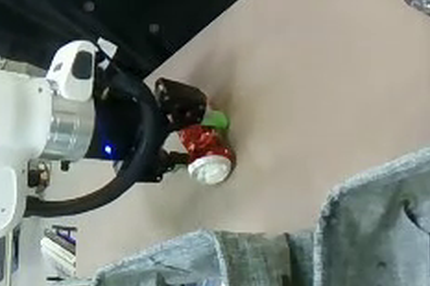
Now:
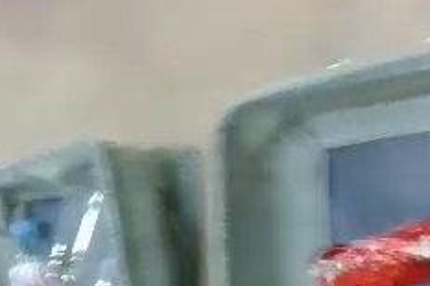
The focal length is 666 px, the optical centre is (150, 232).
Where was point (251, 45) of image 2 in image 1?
[366, 129]
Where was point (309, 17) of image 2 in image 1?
[414, 98]
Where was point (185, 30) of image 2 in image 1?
[310, 117]
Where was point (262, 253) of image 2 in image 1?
out of view
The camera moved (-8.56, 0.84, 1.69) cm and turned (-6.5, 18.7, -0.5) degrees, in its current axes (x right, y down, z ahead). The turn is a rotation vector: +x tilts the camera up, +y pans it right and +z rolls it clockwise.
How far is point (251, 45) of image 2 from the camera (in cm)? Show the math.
Same point in image 1: (366, 129)
Lens distortion: too large to triangulate
Estimated depth ≈ 56.0 cm
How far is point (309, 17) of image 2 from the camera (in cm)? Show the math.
Same point in image 1: (414, 98)
Lens distortion: too large to triangulate
Estimated depth ≈ 51.7 cm
